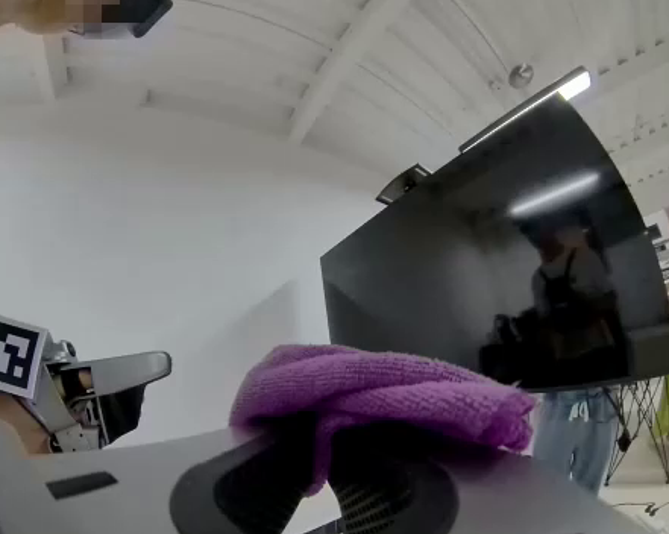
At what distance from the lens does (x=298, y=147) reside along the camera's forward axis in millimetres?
1803

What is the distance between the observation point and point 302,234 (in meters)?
1.497

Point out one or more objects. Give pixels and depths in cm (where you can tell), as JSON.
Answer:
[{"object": "purple cloth", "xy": [375, 395], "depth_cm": 7.8}, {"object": "TV screen", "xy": [489, 281]}]

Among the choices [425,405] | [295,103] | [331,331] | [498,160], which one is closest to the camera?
[425,405]

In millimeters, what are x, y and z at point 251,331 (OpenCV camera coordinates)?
(-426, 326, 1094)

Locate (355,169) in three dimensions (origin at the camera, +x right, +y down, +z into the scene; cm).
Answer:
(20.6, -93.6, 212.9)

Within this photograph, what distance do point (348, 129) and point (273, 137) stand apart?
2.206ft

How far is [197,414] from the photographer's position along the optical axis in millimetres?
813

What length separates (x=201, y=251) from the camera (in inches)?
43.22

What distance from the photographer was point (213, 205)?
1226 mm

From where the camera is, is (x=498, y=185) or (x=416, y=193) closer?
(x=498, y=185)

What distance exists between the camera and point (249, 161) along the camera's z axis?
1.485 meters

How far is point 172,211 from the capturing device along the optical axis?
107.8cm

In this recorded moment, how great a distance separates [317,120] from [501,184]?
172.4 centimetres

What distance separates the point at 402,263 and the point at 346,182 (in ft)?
4.458

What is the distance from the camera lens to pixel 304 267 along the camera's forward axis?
4.618ft

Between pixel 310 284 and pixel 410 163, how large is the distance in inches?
74.90

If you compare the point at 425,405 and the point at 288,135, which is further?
the point at 288,135
